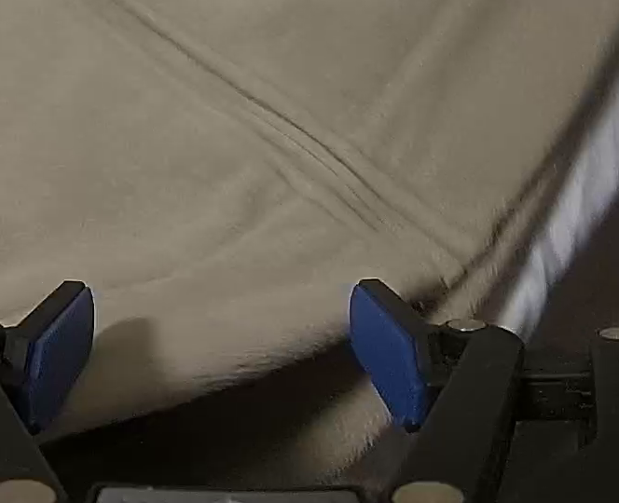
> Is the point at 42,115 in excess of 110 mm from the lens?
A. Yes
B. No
A. Yes
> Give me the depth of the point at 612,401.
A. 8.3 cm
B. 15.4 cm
A. 8.3 cm
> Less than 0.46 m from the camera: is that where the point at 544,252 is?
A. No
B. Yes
B. Yes
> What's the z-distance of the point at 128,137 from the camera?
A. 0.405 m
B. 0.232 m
B. 0.232 m
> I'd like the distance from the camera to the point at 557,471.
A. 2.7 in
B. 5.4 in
A. 2.7 in
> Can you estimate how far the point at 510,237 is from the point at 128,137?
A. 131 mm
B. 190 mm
A. 131 mm
